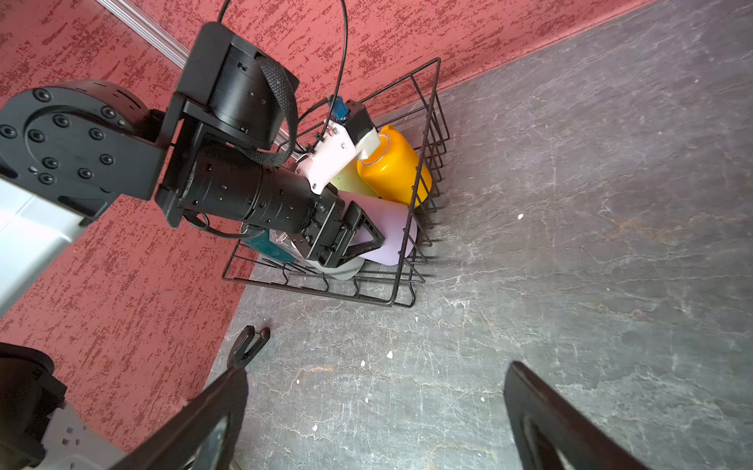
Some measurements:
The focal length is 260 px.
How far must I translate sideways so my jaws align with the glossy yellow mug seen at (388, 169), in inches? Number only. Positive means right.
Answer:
+0.8
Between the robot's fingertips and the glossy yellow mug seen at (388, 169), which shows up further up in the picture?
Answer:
the glossy yellow mug seen at (388, 169)
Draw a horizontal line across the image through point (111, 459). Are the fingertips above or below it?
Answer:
above
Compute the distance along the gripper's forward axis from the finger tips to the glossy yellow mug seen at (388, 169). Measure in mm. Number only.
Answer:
287
